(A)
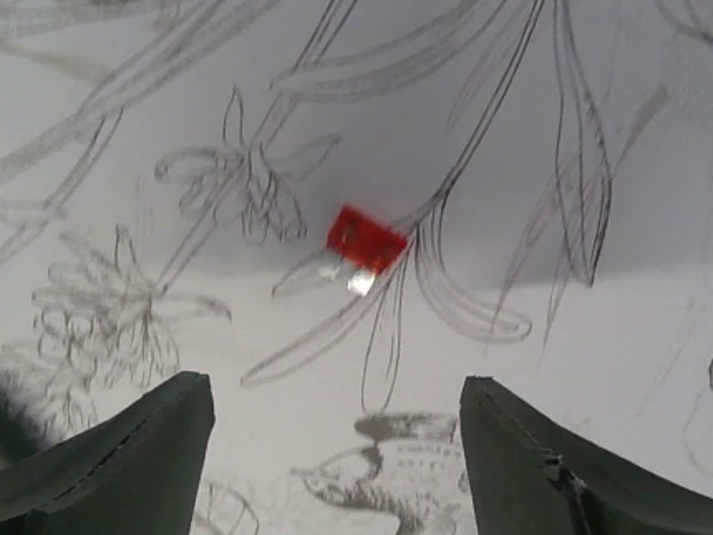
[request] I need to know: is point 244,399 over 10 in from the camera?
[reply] No
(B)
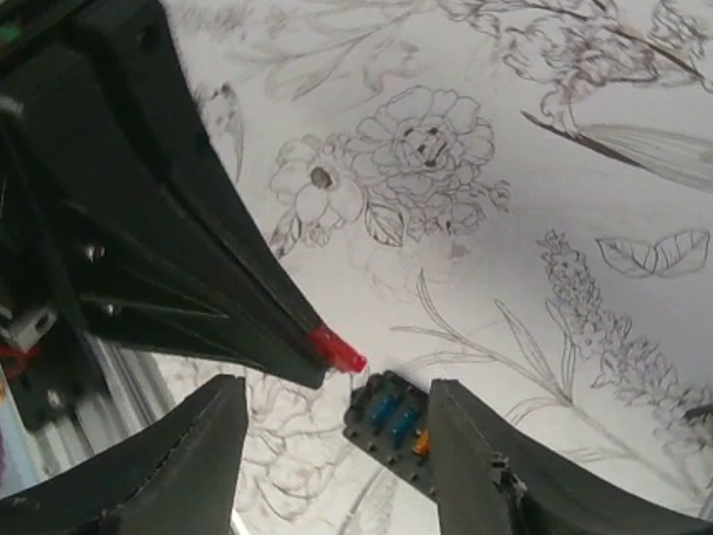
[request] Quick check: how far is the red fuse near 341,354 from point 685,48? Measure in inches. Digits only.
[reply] 15.9
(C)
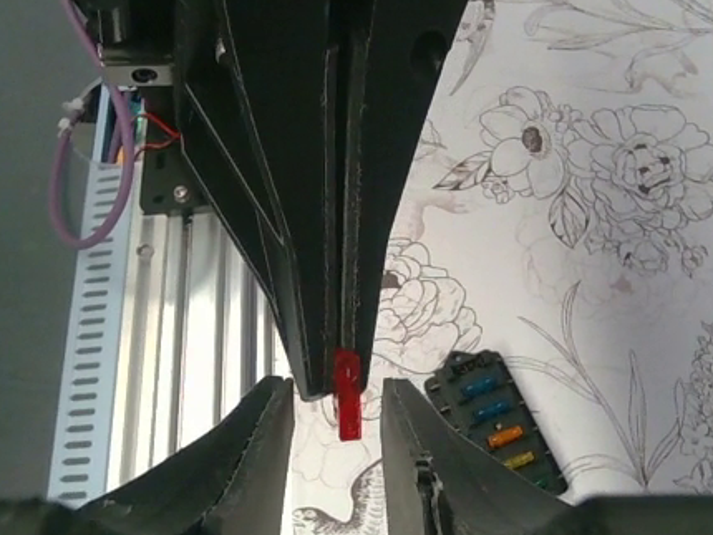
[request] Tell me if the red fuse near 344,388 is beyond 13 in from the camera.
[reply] No
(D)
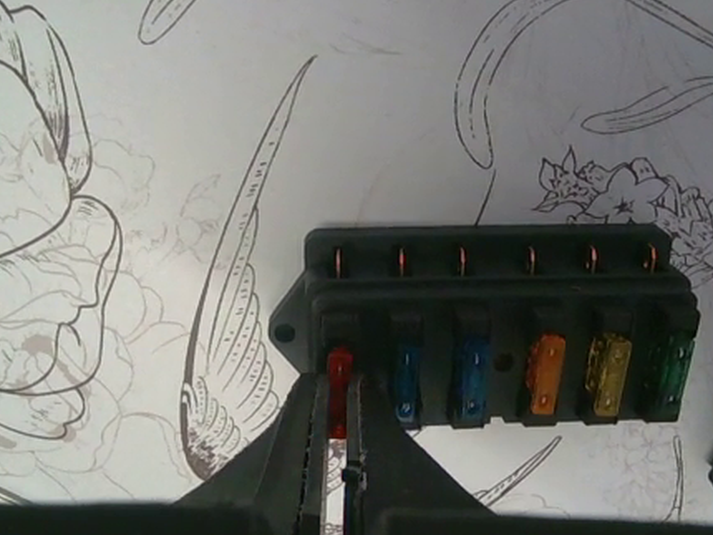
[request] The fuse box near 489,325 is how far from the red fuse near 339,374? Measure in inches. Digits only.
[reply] 1.4
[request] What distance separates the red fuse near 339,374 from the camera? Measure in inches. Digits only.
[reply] 5.5
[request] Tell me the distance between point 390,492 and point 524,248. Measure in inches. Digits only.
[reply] 3.8
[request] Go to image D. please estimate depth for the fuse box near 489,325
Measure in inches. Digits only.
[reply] 5.8
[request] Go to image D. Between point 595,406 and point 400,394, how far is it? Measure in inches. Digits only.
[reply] 1.8
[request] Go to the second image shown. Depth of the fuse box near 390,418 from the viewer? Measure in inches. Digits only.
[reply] 15.2
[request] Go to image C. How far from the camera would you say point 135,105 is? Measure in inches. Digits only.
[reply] 20.4
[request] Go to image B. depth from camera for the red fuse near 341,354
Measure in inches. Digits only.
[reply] 8.0
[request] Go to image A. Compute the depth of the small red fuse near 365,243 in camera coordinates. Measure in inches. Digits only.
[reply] 6.7
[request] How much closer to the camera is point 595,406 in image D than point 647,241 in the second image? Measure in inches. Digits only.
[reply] 10.6
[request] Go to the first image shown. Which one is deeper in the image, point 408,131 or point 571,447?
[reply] point 408,131
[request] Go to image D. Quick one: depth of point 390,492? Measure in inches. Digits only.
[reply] 3.1
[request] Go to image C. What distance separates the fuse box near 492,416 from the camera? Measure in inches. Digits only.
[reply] 14.8
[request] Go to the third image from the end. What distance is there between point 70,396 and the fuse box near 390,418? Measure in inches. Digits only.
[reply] 10.1
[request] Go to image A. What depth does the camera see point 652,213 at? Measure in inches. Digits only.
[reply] 6.6
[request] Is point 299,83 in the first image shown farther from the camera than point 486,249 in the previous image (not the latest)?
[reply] No
